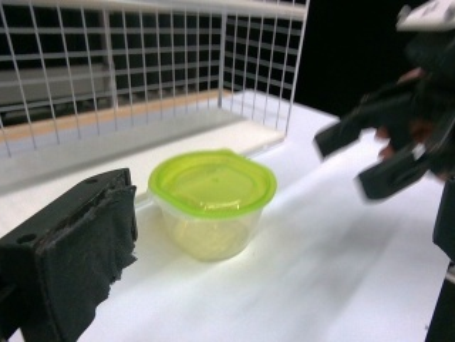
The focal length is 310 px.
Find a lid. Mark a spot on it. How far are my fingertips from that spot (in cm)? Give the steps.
Where the fingertips would meet: at (282, 191), depth ≈ 11.4 cm
Lid: at (212, 183), depth ≈ 27.3 cm
Ahead = object depth − fingertip depth = 27.3 − 11.4 = 15.9 cm
Right of the fingertips ≈ -4.8 cm
Down from the fingertips ≈ 0.3 cm
Total distance = √(ahead² + right² + down²) = √(15.9² + (-4.8)² + 0.3²) = 16.6 cm
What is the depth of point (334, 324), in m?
0.227
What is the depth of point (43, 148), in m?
0.369
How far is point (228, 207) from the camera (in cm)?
24.1
